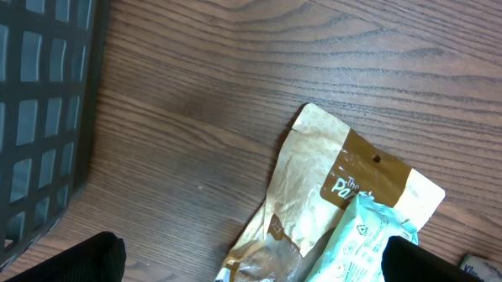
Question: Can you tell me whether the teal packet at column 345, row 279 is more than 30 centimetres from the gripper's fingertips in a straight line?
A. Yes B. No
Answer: B.

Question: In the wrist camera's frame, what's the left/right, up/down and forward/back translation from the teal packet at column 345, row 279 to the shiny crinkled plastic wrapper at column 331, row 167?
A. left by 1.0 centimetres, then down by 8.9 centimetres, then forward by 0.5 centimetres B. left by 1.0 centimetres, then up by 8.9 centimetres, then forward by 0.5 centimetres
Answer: B.

